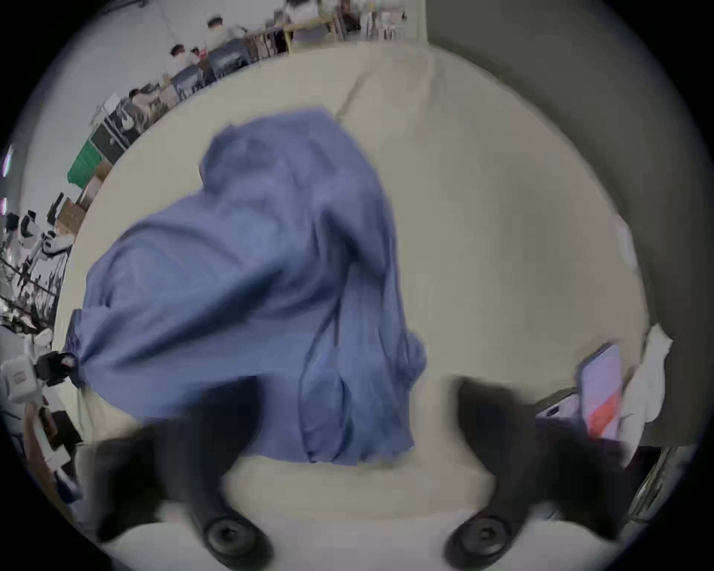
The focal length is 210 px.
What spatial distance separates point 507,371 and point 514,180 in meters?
0.199

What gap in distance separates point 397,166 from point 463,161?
76 millimetres

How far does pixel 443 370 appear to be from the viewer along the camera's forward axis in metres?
0.132

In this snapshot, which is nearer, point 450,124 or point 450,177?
point 450,177

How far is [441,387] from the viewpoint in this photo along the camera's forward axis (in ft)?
0.425

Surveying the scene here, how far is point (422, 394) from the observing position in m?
0.131

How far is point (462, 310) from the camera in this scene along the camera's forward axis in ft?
0.469

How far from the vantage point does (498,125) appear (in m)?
0.207

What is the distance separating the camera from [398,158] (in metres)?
0.191

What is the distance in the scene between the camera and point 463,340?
0.449ft

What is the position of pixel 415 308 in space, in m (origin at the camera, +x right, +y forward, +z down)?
(0.042, 0.147, 0.016)

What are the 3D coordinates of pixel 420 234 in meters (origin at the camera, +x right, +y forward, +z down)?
(0.051, 0.163, -0.041)

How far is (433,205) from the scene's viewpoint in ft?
0.559

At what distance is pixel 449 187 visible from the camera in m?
0.175

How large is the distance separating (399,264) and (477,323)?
0.245 ft

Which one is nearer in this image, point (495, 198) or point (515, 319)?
point (515, 319)

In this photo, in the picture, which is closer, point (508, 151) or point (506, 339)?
point (506, 339)

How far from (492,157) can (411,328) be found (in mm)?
222

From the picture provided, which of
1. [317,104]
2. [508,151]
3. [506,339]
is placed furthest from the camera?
[317,104]

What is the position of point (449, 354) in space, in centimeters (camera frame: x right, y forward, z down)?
(6.5, 13.5, 4.9)

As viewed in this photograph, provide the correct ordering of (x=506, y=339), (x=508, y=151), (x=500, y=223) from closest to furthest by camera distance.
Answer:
1. (x=506, y=339)
2. (x=500, y=223)
3. (x=508, y=151)

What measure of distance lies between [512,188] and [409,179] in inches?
4.64

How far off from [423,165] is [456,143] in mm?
69
